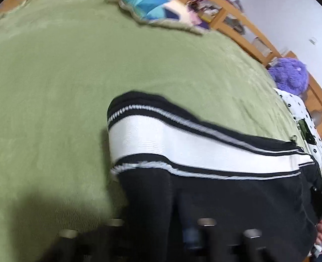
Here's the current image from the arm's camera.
Query: Is it more than 20 centimeters from the camera to the green bedspread at column 37, row 93? Reply YES or NO.
Result: NO.
Query: The spot at column 254, row 51 vs the spot at column 56, row 238: is the first one farther from the camera? Reply YES or NO.
Result: YES.
Query: Report the depth value at the spot at column 134, row 177. Roughly is fine. Answer in a sentence.
Result: From the viewpoint of this photo, the spot at column 134, row 177 is 9 centimeters away.
Query: depth from camera for the spot at column 199, row 54
Roughly is fine. Answer in a sentence.
Result: The distance from the camera to the spot at column 199, row 54 is 38 centimeters.
Query: Nearer to camera: the spot at column 169, row 66, or the spot at column 54, row 99? Answer in a sentence.
Result: Of the spot at column 169, row 66 and the spot at column 54, row 99, nearest the camera position is the spot at column 54, row 99.
